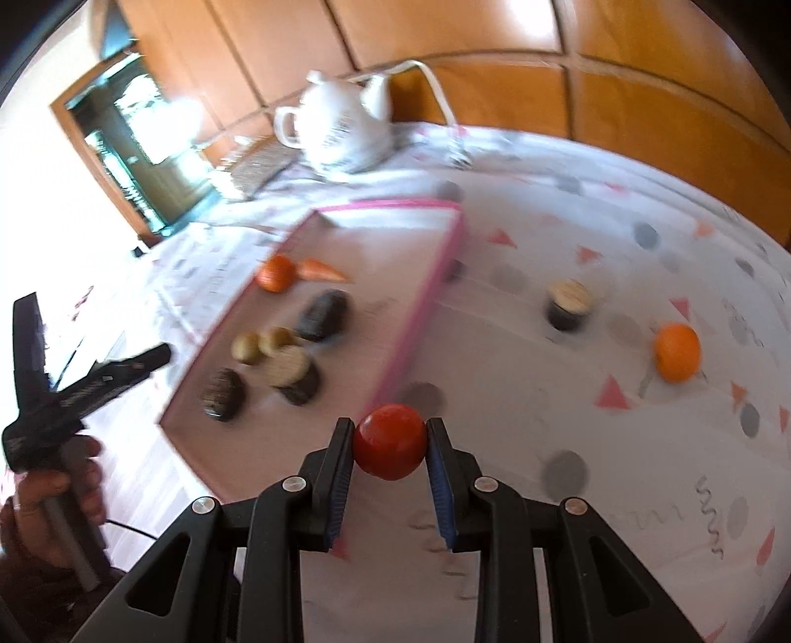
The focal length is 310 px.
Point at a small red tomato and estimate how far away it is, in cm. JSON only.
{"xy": [391, 448], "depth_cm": 10.3}
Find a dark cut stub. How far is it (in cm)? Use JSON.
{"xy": [569, 304], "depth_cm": 17.9}
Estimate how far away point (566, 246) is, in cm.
23.6
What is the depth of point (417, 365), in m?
0.211
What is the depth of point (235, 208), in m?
0.561
